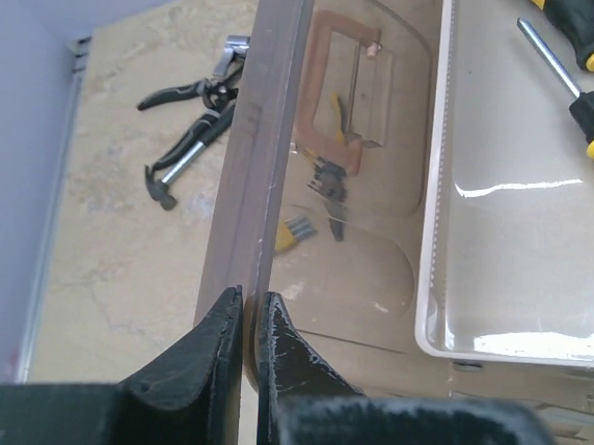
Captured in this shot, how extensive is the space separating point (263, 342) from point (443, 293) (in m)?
0.132

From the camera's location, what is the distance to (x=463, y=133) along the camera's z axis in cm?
23.2

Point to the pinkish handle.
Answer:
(311, 120)

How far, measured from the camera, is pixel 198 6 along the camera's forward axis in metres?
0.621

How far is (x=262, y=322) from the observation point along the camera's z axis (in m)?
0.118

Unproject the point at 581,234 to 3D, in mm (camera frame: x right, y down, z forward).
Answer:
(126, 6, 202)

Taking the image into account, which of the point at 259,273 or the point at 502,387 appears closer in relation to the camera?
the point at 259,273

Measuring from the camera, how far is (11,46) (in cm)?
61.4

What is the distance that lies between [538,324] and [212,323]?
15.2 centimetres

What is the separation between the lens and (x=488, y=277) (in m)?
0.208

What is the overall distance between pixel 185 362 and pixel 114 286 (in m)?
0.458

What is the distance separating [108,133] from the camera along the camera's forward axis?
0.593 m

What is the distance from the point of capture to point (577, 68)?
22.3 centimetres

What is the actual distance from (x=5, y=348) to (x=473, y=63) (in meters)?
0.598

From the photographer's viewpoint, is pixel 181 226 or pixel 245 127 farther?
pixel 181 226

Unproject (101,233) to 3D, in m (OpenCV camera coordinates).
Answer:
(-0.240, 0.014, 0.534)

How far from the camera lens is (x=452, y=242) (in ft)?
0.713

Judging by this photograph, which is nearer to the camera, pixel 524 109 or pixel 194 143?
pixel 524 109
